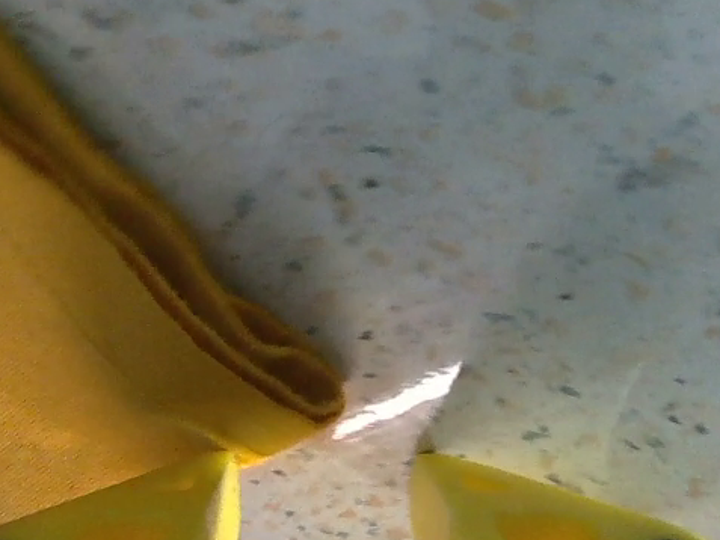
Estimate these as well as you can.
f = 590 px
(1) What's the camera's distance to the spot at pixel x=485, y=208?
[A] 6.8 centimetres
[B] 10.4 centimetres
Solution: [A] 6.8 centimetres
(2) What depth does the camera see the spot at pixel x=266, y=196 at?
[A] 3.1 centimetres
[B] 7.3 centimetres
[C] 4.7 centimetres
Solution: [B] 7.3 centimetres
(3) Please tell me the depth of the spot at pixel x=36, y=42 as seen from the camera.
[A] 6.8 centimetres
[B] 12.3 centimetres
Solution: [A] 6.8 centimetres
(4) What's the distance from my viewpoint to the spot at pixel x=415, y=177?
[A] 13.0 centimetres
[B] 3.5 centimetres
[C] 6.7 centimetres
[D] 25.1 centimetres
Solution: [C] 6.7 centimetres
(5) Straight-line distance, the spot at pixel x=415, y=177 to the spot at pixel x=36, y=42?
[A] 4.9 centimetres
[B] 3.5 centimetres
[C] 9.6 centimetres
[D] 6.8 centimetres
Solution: [A] 4.9 centimetres
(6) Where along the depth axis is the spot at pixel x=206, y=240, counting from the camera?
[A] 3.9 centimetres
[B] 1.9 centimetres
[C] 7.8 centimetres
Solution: [C] 7.8 centimetres
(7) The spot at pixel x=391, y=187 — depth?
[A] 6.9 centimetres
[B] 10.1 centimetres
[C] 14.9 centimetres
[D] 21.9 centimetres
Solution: [A] 6.9 centimetres
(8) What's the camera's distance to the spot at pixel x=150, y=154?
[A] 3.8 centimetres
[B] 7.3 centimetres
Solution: [B] 7.3 centimetres
